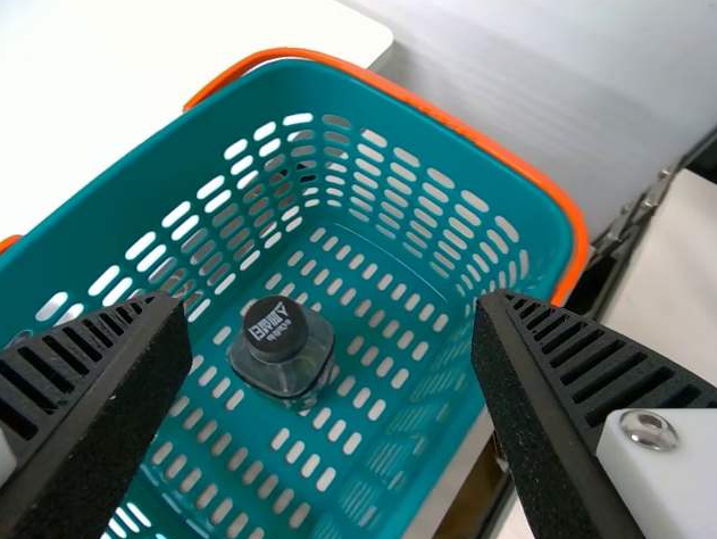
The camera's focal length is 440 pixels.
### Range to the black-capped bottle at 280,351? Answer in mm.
Somewhere near 266 mm.

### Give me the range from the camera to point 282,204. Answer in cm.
Around 43.3 cm.

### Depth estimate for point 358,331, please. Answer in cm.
Close to 44.4 cm.

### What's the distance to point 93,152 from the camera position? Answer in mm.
Depth: 493 mm.

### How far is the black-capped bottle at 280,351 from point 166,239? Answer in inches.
5.5 in

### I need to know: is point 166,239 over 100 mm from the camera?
yes

